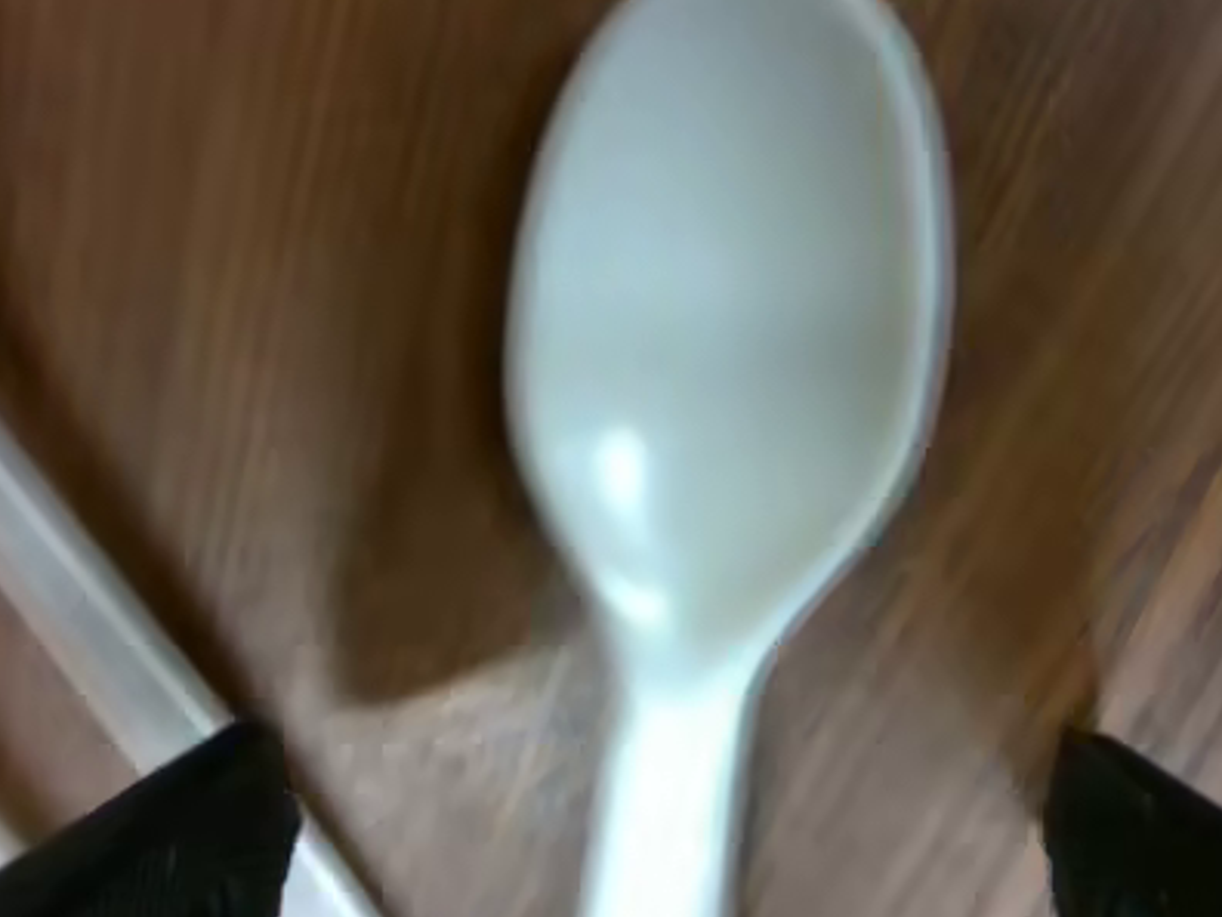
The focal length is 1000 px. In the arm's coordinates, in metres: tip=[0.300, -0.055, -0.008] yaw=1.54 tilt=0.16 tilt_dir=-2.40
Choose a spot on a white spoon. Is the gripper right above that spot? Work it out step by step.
White spoon: at (735, 245)
Going straight down, the gripper lands at: (669, 767)
Offset right in the image ~ 0.005 m
Offset up in the image ~ 0.051 m
Image right, in the arm's axes = (cos(yaw), sin(yaw)) = (cos(1.54), sin(1.54)) = (0.031, 1.000)
Image up, in the arm's axes = (-sin(yaw), cos(yaw)) = (-1.000, 0.031)
Move = offset right * image right + offset up * image up = 0.005 * (0.031, 1.000) + 0.051 * (-1.000, 0.031) = (-0.051, 0.007) m
Goal = tip + move = (0.300, -0.055) + (-0.051, 0.007) = (0.249, -0.048) m
Length of the move = sqrt((-0.051)**2 + 0.007**2) = 0.051 m
Lined up (within 0.02 m)? 0.051 >= 0.02, so no
